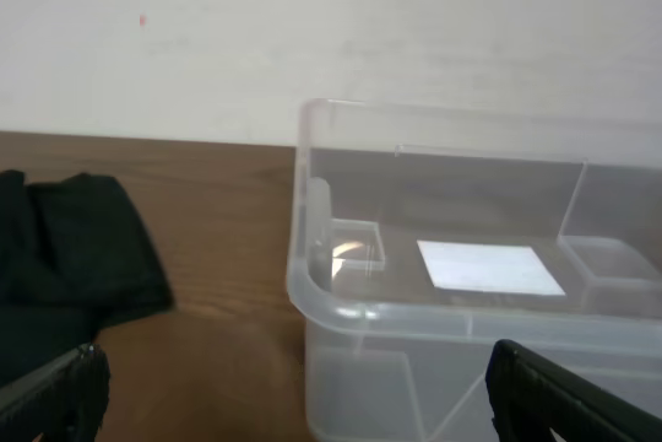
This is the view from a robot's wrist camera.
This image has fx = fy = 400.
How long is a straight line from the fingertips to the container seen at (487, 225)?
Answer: Around 39.8 centimeters
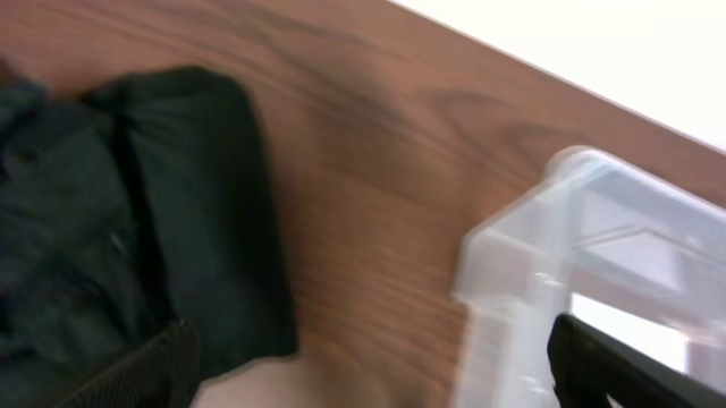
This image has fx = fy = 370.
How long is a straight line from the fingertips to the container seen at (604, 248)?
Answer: Around 27.6 centimeters
